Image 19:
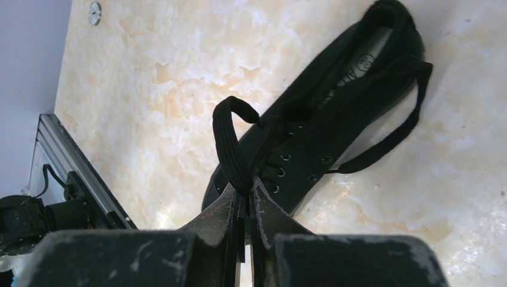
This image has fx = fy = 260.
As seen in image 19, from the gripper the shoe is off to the right.
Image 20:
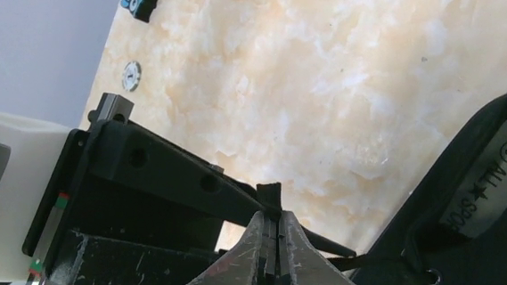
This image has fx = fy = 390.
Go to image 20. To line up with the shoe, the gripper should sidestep right.
